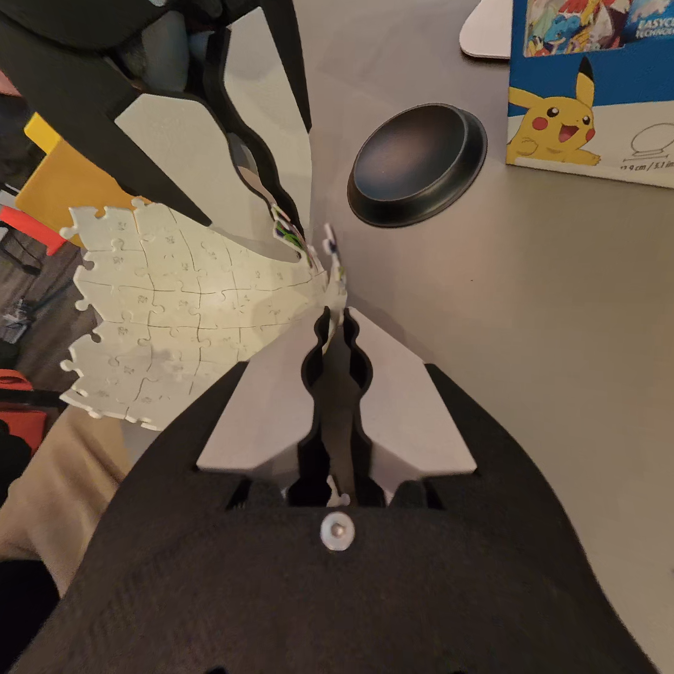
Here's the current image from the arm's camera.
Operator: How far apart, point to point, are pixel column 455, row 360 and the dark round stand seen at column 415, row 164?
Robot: Around 123 millimeters.
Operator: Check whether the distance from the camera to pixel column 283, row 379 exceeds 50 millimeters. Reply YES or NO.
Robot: YES.
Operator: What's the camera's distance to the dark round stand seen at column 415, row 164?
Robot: Around 174 millimeters.
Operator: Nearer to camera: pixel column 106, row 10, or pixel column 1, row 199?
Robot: Pixel column 106, row 10.
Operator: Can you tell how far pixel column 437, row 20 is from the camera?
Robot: Around 218 millimeters.
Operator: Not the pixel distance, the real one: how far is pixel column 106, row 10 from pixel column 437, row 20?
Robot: Around 255 millimeters.
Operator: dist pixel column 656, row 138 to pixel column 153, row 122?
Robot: Around 184 millimeters.
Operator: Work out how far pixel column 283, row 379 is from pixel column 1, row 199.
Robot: Around 3912 millimeters.
